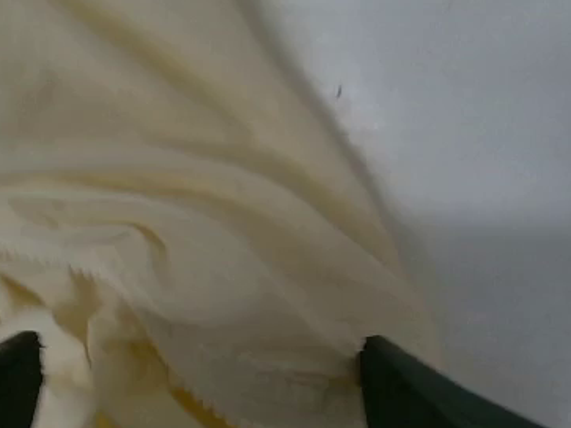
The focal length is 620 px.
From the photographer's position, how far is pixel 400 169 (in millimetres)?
171

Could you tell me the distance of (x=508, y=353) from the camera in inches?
6.68

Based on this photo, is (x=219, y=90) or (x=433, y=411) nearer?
(x=433, y=411)

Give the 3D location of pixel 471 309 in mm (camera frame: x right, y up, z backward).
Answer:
(50, -26, -170)

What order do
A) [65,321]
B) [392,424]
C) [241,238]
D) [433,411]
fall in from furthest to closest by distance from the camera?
[65,321] > [241,238] > [392,424] > [433,411]

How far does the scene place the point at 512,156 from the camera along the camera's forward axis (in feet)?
0.539

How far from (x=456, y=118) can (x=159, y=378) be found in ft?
0.334

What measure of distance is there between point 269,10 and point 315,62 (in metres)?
0.019

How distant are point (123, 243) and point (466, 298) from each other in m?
0.092

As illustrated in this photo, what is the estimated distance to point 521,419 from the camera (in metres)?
0.096

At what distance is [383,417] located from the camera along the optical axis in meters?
0.130

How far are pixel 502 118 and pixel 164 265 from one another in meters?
0.092

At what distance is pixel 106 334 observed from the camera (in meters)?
0.160

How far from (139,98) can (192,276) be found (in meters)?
0.044

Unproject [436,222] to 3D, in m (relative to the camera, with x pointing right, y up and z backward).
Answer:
(0.040, -0.003, -0.170)

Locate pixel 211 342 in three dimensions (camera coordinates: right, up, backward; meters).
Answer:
(-0.019, -0.032, -0.152)

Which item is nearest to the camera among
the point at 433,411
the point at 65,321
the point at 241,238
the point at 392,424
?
the point at 433,411

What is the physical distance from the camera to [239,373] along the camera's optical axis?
15.2 cm

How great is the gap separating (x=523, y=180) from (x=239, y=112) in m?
0.074

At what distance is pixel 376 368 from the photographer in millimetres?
135

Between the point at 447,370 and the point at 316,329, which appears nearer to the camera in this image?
the point at 316,329

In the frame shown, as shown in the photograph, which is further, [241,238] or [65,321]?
[65,321]

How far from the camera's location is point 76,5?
14.1cm
